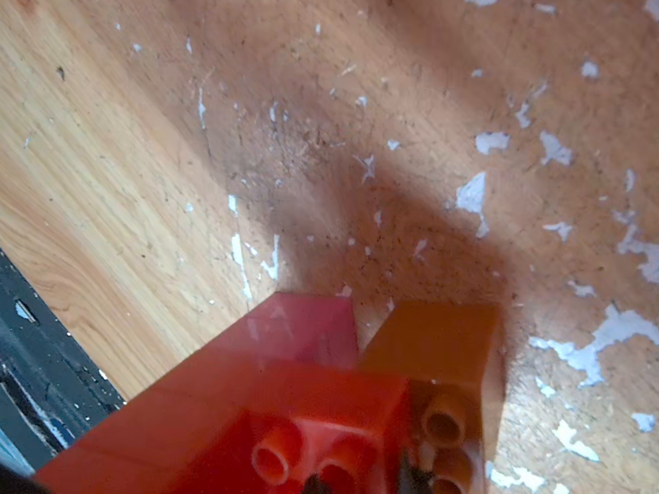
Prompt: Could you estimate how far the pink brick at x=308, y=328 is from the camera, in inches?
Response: ~5.3 inches.

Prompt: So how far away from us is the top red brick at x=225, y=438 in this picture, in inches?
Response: ~3.9 inches.

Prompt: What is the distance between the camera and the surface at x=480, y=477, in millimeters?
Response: ~100 millimeters.

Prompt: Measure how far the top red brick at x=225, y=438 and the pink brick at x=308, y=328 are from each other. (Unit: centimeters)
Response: ~4.2 centimeters.

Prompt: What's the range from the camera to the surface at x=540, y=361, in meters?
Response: ~0.125 meters.

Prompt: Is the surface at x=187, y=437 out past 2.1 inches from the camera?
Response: Yep.

